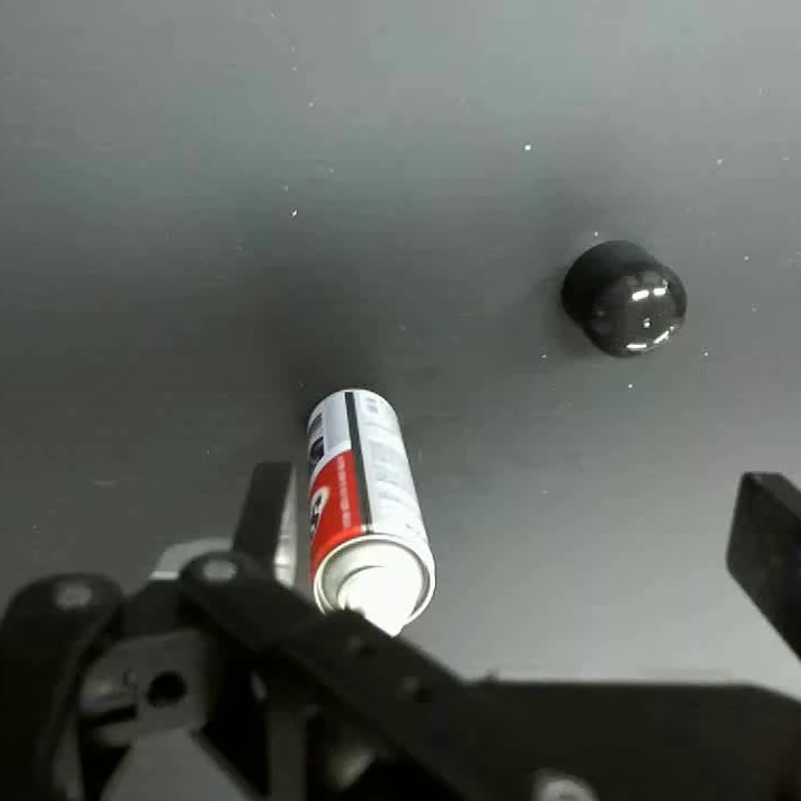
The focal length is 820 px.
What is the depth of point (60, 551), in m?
0.496
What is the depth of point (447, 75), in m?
0.393
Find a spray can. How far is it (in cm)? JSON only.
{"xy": [371, 478], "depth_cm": 37.2}
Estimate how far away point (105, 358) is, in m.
0.443
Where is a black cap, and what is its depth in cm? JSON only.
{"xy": [628, 302], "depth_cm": 40.1}
